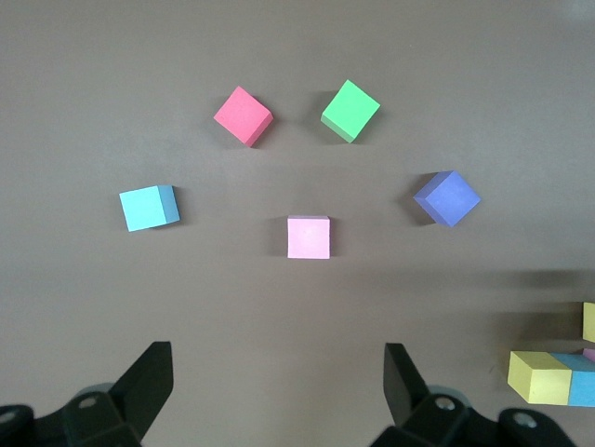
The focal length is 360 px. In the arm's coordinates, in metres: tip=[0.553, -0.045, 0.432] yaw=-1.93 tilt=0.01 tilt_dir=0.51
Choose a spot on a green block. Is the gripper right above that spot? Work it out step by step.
Green block: pixel (351, 107)
Where the gripper would land: (295, 248)
Error right in the picture: about 0.085 m
Error up in the picture: about 0.202 m
Picture right, in the arm's axes = (cos(yaw), sin(yaw)) = (cos(-1.93), sin(-1.93)) = (-0.352, -0.936)
Picture up, in the arm's axes = (-sin(yaw), cos(yaw)) = (0.936, -0.352)
Move = error right * picture right + error up * picture up = 0.085 * (-0.352, -0.936) + 0.202 * (0.936, -0.352) = (0.159, -0.151) m
Goal = tip + move = (0.553, -0.045) + (0.159, -0.151) = (0.712, -0.196) m
Length of the move = sqrt(0.159^2 + (-0.151)^2) = 0.219 m
Lined up (within 0.02 m)? 0.219 >= 0.02, so no
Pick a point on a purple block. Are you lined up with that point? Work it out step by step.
Purple block: pixel (447, 197)
Where the gripper would land: (295, 248)
Error right in the picture: about 0.227 m
Error up in the picture: about 0.070 m
Picture right, in the arm's axes = (cos(yaw), sin(yaw)) = (cos(-1.93), sin(-1.93)) = (-0.352, -0.936)
Picture up, in the arm's axes = (-sin(yaw), cos(yaw)) = (0.936, -0.352)
Move = error right * picture right + error up * picture up = 0.227 * (-0.352, -0.936) + 0.070 * (0.936, -0.352) = (-0.014, -0.237) m
Goal = tip + move = (0.553, -0.045) + (-0.014, -0.237) = (0.539, -0.282) m
Length of the move = sqrt((-0.014)^2 + (-0.237)^2) = 0.237 m
Lined up (within 0.02 m)? 0.237 >= 0.02, so no
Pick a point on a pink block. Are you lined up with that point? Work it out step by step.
Pink block: pixel (243, 115)
Where the gripper would land: (295, 248)
Error right in the picture: about -0.071 m
Error up in the picture: about 0.194 m
Picture right, in the arm's axes = (cos(yaw), sin(yaw)) = (cos(-1.93), sin(-1.93)) = (-0.352, -0.936)
Picture up, in the arm's axes = (-sin(yaw), cos(yaw)) = (0.936, -0.352)
Move = error right * picture right + error up * picture up = -0.071 * (-0.352, -0.936) + 0.194 * (0.936, -0.352) = (0.207, -0.002) m
Goal = tip + move = (0.553, -0.045) + (0.207, -0.002) = (0.760, -0.047) m
Length of the move = sqrt(0.207^2 + (-0.002)^2) = 0.207 m
Lined up (within 0.02 m)? 0.207 >= 0.02, so no
